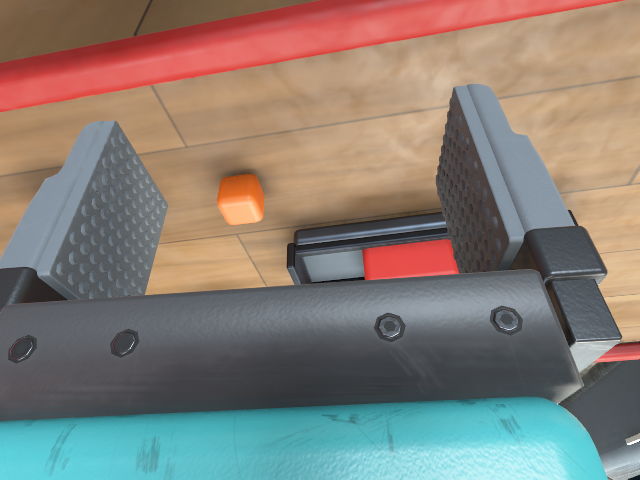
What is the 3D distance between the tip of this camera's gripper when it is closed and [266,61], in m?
0.188

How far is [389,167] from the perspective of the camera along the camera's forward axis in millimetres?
411

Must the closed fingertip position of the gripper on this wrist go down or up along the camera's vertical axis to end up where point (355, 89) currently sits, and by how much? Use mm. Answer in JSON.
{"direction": "up", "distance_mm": 98}

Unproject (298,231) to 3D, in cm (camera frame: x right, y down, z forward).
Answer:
(-2.6, -1.0, 48.2)

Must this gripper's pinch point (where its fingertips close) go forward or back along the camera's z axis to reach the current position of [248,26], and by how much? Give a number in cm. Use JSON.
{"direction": "forward", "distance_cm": 14.2}

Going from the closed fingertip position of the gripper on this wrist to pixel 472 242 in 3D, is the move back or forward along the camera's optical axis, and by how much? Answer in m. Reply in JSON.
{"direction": "back", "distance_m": 0.028}

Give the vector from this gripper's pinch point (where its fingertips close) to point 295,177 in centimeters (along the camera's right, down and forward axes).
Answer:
(-1.6, -3.7, 29.1)

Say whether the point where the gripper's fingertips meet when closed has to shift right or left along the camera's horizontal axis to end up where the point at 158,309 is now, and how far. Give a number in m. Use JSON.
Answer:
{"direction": "left", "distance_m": 0.018}

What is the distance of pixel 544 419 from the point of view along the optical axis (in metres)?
0.054

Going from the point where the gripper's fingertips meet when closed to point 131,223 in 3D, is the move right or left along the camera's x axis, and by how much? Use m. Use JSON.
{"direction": "left", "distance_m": 0.046}

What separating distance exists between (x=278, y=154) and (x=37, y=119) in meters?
0.212

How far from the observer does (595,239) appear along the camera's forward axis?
522mm

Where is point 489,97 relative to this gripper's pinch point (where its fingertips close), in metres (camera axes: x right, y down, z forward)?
(0.053, -0.009, -0.024)

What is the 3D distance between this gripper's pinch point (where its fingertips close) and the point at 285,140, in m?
0.261

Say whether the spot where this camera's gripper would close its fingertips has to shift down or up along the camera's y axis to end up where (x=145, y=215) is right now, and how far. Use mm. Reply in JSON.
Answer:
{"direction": "down", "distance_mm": 20}

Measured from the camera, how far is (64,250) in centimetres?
9.1

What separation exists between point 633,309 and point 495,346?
0.820 metres

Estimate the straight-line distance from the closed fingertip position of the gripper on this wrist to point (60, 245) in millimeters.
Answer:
68

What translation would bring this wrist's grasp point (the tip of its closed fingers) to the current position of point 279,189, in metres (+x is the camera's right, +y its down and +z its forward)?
(-0.034, -0.027, 0.305)
